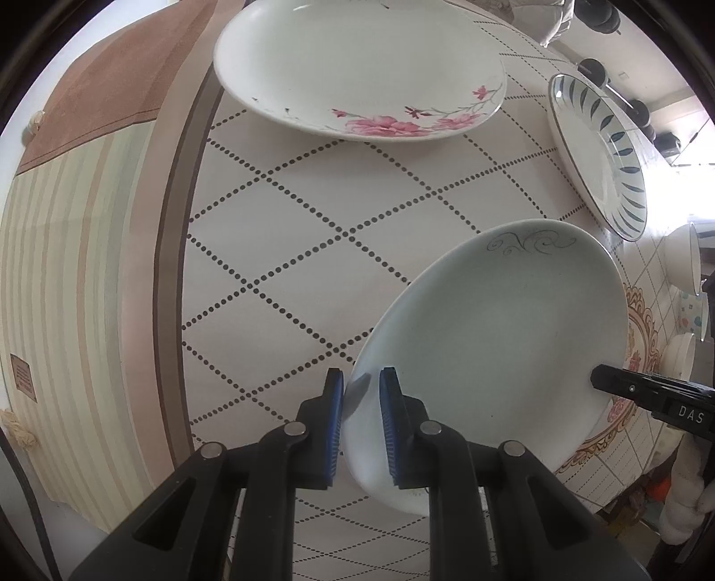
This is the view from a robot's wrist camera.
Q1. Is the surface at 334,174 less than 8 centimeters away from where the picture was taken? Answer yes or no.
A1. no

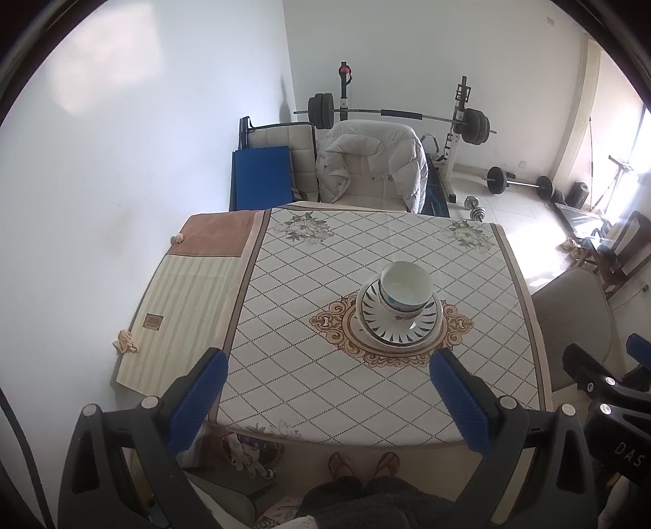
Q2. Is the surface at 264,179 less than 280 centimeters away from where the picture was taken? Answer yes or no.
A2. yes

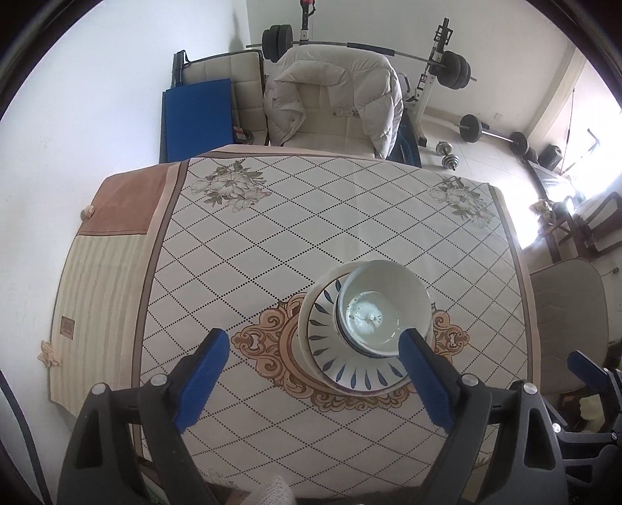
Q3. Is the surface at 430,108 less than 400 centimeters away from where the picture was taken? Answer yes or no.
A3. yes

